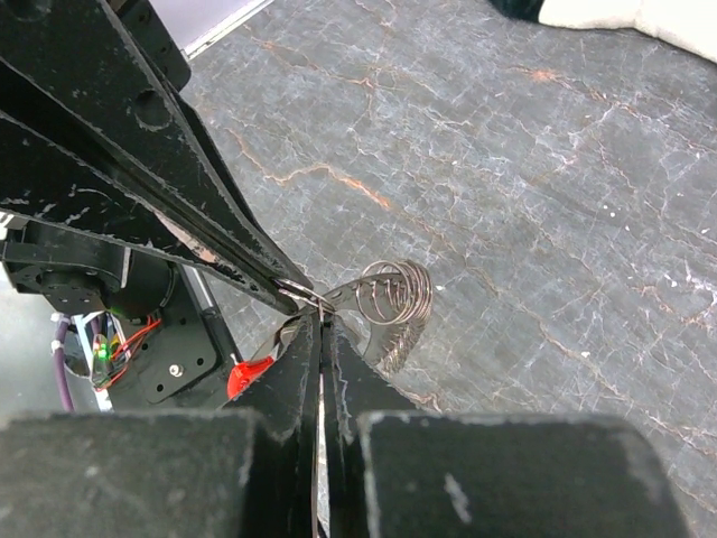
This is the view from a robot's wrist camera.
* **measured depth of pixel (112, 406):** 15.4 in
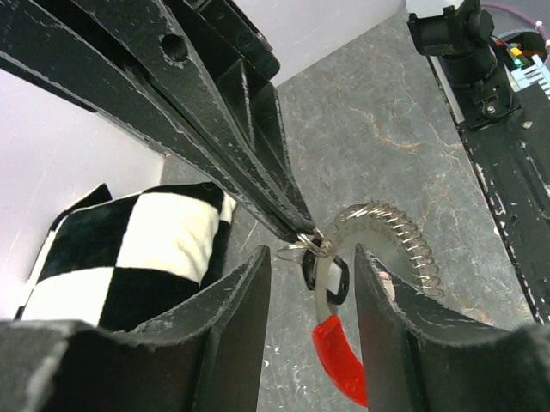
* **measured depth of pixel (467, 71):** 19.2 in
